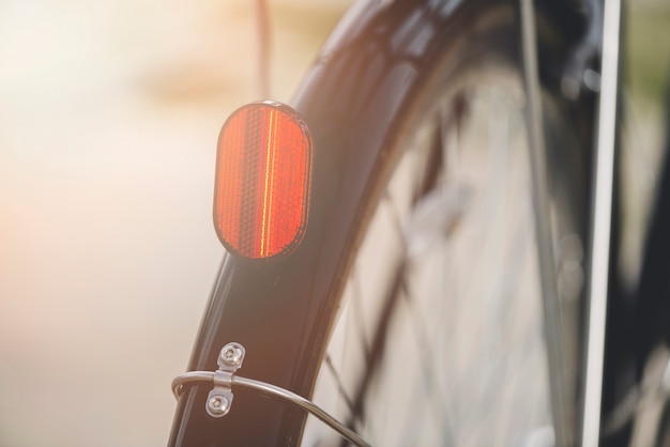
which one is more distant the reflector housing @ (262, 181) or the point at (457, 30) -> The point at (457, 30).
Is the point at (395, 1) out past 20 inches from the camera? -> Yes.
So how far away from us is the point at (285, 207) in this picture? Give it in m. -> 0.619 metres.
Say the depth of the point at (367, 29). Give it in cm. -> 71.8 centimetres.
